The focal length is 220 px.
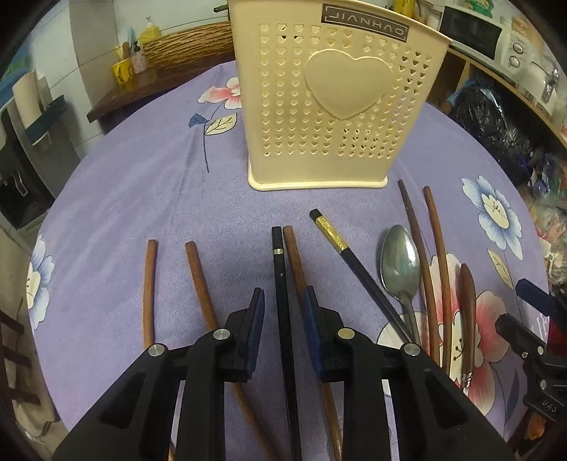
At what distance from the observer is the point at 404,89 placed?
10.6 centimetres

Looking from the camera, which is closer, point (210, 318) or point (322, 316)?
point (322, 316)

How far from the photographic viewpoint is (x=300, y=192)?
0.606ft

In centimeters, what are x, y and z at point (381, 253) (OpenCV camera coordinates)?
(6.9, 1.1, 14.5)

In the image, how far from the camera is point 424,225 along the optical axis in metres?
0.172

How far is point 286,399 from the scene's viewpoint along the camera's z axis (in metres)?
0.102

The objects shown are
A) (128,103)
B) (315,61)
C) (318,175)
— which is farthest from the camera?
(128,103)

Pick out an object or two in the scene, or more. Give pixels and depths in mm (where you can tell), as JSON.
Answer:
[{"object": "wooden spoon", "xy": [467, 294], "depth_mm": 125}, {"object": "brown chopstick", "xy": [293, 248], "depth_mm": 151}, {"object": "cream perforated utensil holder", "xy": [319, 106], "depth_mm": 120}, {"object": "woven basket", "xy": [191, 46]}, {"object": "metal spoon", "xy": [400, 262], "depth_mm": 137}]

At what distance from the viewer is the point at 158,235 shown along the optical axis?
15.6 cm

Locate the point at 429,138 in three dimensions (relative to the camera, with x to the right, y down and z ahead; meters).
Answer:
(0.229, -0.156, 0.261)

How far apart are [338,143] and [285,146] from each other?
40 millimetres

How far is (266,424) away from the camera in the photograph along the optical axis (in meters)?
0.093

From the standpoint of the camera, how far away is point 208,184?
0.185 meters

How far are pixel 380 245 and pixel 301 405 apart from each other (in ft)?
0.421

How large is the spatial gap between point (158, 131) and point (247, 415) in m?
0.323

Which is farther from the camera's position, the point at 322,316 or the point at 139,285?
the point at 139,285

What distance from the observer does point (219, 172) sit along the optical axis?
194 millimetres

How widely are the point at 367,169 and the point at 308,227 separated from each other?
7.6cm
